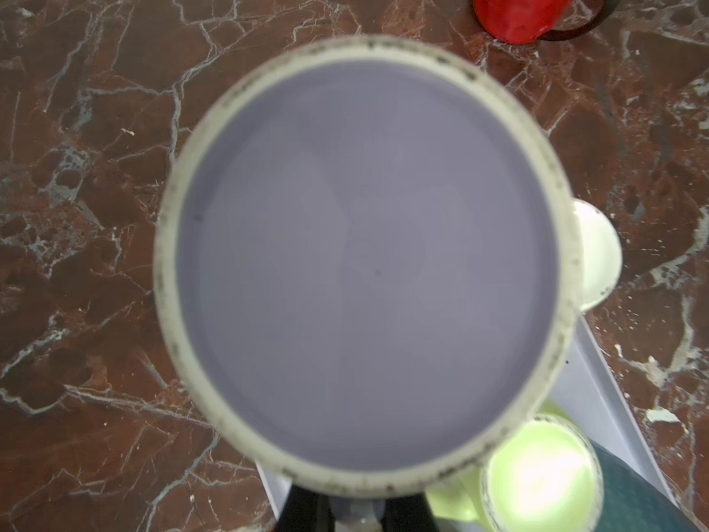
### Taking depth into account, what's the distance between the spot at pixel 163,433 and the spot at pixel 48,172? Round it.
Just about 22 cm.

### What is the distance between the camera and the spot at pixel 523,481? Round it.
13 cm from the camera.

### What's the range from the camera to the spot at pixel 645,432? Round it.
I'd say 23 cm.

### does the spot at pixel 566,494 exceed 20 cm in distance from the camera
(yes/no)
no

